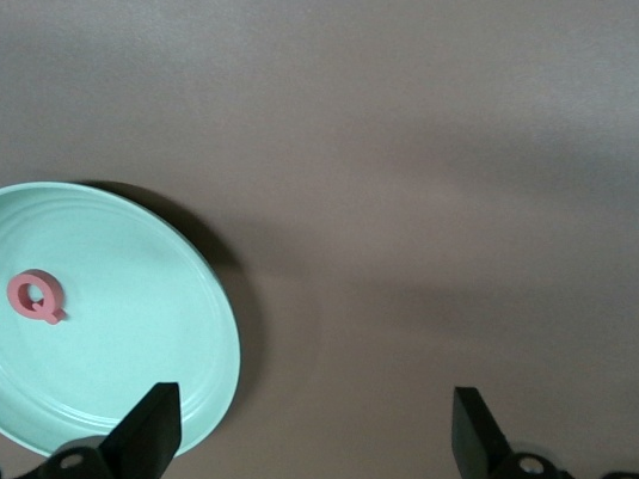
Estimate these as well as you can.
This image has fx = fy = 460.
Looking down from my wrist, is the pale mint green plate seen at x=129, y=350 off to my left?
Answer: Yes.
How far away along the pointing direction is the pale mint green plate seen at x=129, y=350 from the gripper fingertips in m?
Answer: About 0.143 m.
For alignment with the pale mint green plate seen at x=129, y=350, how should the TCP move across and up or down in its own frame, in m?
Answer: Left: 0.136 m / down: 0.029 m.
